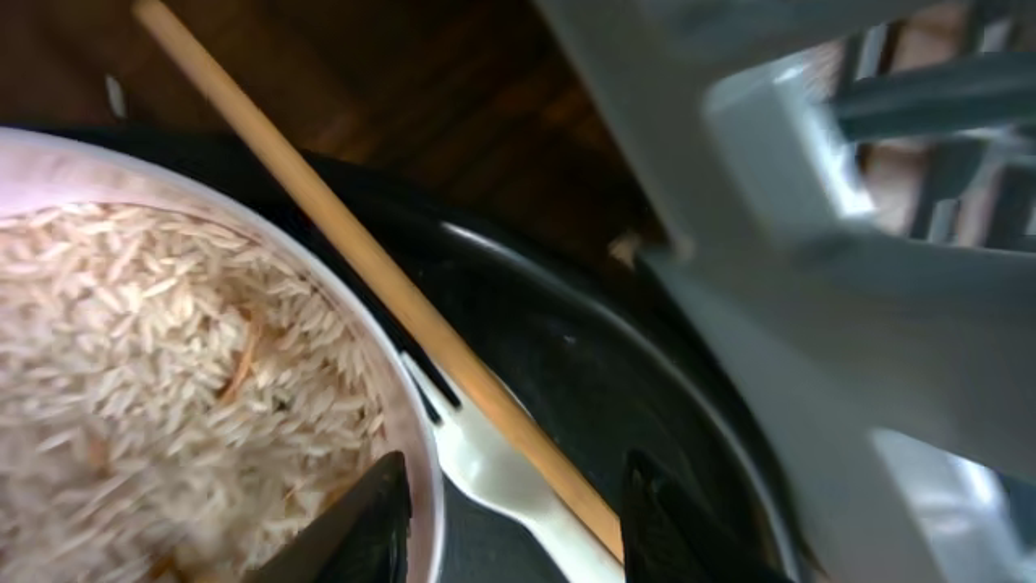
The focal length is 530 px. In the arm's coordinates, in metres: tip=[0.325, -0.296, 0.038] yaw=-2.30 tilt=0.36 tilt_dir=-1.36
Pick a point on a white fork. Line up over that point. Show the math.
White fork: at (496, 485)
Going straight down, the gripper lands at: (488, 419)
Error right in the image ~ 0.005 m
Error up in the image ~ -0.025 m
Image right, in the arm's axes = (cos(yaw), sin(yaw)) = (cos(-2.30), sin(-2.30)) = (-0.666, -0.746)
Image up, in the arm's axes = (-sin(yaw), cos(yaw)) = (0.746, -0.666)
Move = error right * image right + error up * image up = 0.005 * (-0.666, -0.746) + (-0.025) * (0.746, -0.666) = (-0.022, 0.013) m
Goal = tip + move = (0.325, -0.296) + (-0.022, 0.013) = (0.303, -0.283) m
Distance to move = sqrt((-0.022)**2 + 0.013**2) = 0.026 m
Already lined up (within 0.02 m)? 0.026 >= 0.02, so no
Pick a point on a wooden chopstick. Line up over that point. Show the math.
Wooden chopstick: at (389, 279)
Going straight down, the gripper lands at: (488, 419)
Error right in the image ~ -0.021 m
Error up in the image ~ 0.034 m
Image right, in the arm's axes = (cos(yaw), sin(yaw)) = (cos(-2.30), sin(-2.30)) = (-0.666, -0.746)
Image up, in the arm's axes = (-sin(yaw), cos(yaw)) = (0.746, -0.666)
Move = error right * image right + error up * image up = -0.021 * (-0.666, -0.746) + 0.034 * (0.746, -0.666) = (0.039, -0.007) m
Goal = tip + move = (0.325, -0.296) + (0.039, -0.007) = (0.364, -0.303) m
Distance to move = sqrt(0.039**2 + (-0.007)**2) = 0.040 m
Already lined up (within 0.02 m)? 0.040 >= 0.02, so no
